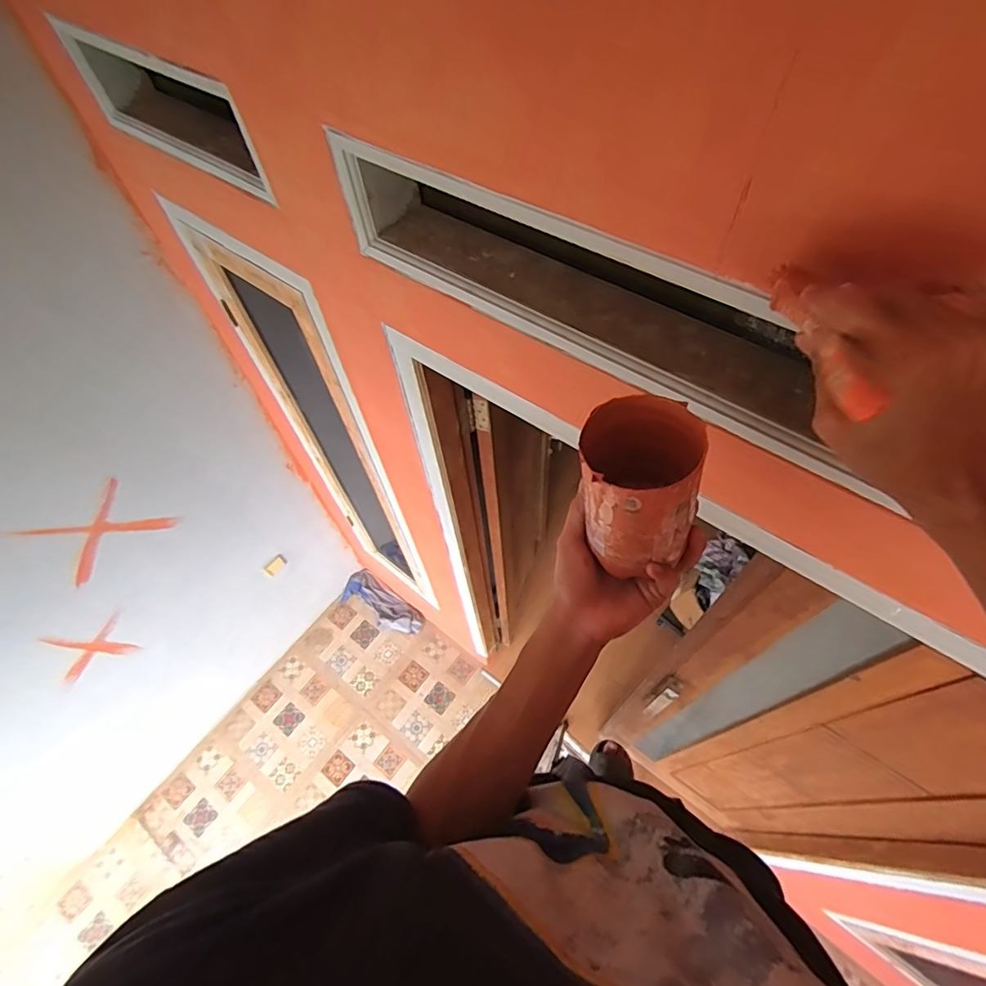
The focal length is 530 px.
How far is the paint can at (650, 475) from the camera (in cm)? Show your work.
Opposite edges: (638, 394), (638, 578)
Physical span: about 13.7 cm
Span in the image = 578 - 394 = 184 px
Distance = focal length * physical span / span in the image = 530 * 13.7 / 184 = 39.5 cm
